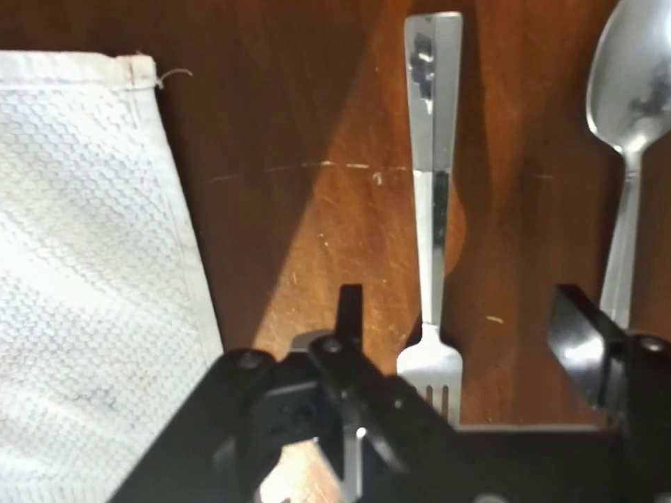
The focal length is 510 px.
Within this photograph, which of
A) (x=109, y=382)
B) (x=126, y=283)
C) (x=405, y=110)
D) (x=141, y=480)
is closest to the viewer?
(x=141, y=480)

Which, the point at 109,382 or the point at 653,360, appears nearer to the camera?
the point at 653,360

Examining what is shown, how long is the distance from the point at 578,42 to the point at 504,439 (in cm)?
13.6

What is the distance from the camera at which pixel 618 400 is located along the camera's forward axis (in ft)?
0.33

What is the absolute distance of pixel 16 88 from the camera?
0.19 m

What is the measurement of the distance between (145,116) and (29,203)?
0.195ft

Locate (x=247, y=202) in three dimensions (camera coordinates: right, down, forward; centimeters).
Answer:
(-3.3, -1.9, 19.9)

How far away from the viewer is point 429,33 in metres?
0.16

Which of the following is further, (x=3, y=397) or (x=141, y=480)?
(x=3, y=397)

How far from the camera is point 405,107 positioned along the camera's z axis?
0.588 ft

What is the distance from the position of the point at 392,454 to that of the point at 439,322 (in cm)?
12.5

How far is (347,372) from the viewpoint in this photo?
0.11 metres

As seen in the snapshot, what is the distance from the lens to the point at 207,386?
107 mm

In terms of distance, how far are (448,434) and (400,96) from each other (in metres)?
0.13

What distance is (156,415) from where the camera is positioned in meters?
0.24

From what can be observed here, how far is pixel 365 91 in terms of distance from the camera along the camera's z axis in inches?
7.03

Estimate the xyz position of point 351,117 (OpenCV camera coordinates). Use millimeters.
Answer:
(6, -48, 183)
